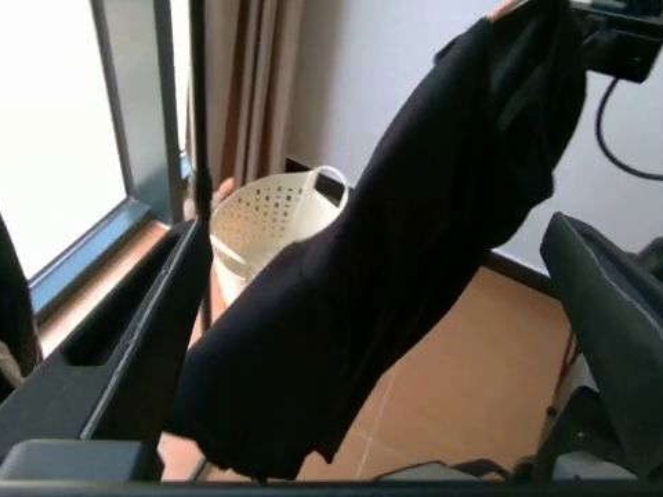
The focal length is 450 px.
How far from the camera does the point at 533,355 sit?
4.900ft

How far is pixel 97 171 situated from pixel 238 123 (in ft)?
1.46

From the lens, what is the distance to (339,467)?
3.807 ft

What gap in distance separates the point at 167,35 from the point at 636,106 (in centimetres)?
122.0

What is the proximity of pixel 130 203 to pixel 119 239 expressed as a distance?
0.497 ft

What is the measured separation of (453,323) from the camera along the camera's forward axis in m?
1.52

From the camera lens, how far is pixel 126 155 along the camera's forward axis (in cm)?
140.5

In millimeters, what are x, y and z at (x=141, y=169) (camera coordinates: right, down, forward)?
(-597, -250, 1421)

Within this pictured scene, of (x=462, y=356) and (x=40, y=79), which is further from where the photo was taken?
(x=462, y=356)

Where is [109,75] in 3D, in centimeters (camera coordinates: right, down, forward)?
(-58.4, -45.7, 118.8)

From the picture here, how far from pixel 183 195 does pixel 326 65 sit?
639mm

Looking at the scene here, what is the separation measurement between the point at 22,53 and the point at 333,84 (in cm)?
83.0

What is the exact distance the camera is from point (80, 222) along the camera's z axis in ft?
4.56

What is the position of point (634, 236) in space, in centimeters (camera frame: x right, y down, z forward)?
(97.1, -3.8, 138.7)

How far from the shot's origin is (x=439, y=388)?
4.454 feet

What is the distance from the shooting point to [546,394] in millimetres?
1401

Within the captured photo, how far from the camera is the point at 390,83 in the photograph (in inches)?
54.66

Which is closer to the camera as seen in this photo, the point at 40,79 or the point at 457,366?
the point at 40,79

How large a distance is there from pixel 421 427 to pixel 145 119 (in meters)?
1.18

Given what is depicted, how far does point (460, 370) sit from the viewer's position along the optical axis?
140.8 centimetres
